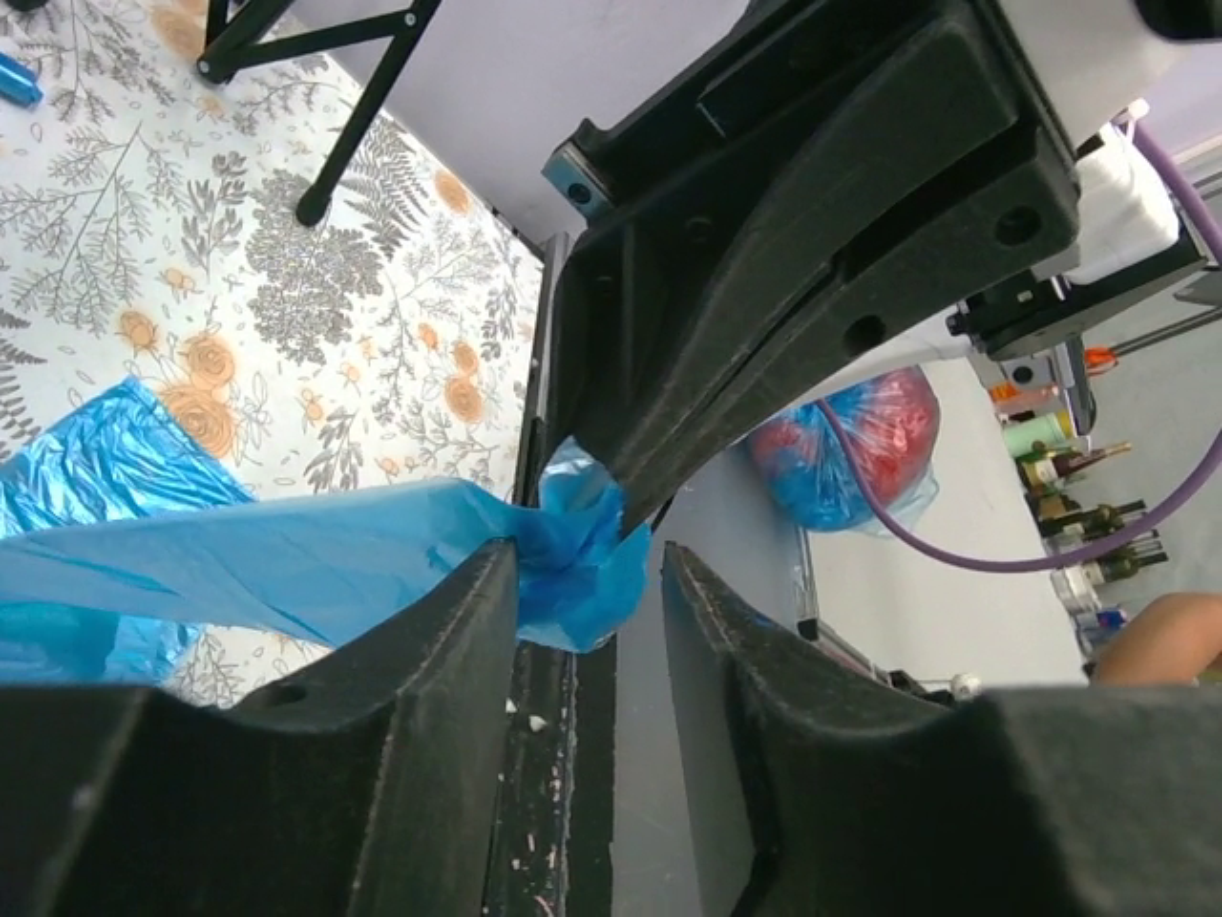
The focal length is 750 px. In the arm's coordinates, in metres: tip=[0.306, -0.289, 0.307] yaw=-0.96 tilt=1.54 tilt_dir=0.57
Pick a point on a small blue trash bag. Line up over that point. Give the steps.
Small blue trash bag: pixel (316, 568)
Going straight down, the gripper lands at: (589, 555)
Offset right in the picture ≈ -0.027 m
Offset up in the picture ≈ 0.005 m
Picture right, in the arm's axes = (cos(yaw), sin(yaw)) = (cos(-0.96), sin(-0.96)) = (0.574, -0.819)
Picture up, in the arm's axes = (-sin(yaw), cos(yaw)) = (0.819, 0.574)
Move = offset right * picture right + offset up * picture up = -0.027 * (0.574, -0.819) + 0.005 * (0.819, 0.574) = (-0.011, 0.025) m
New position = tip + move = (0.306, -0.289) + (-0.011, 0.025) = (0.295, -0.264) m
Length of the move = sqrt((-0.011)^2 + 0.025^2) = 0.027 m
Lined up before moving (within 0.02 m)? 0.027 >= 0.02, so no
